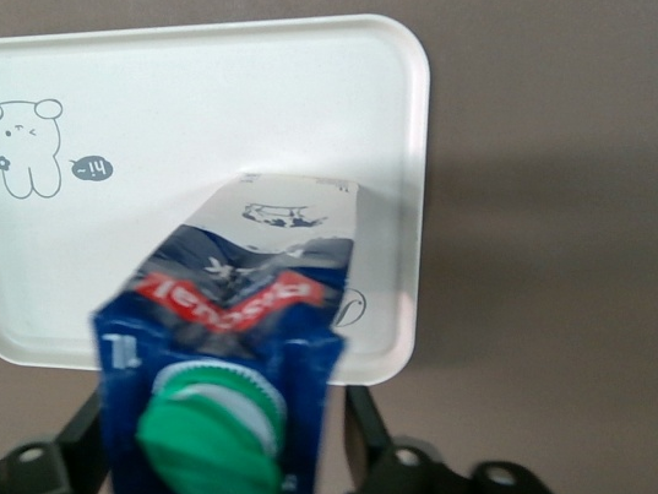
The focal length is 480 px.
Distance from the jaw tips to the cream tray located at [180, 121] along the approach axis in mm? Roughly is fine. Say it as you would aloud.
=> one hundred thirty-four millimetres
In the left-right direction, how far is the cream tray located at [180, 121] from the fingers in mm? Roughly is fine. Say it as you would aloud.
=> forty-one millimetres to the left
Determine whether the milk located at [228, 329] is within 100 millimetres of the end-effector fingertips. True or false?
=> true
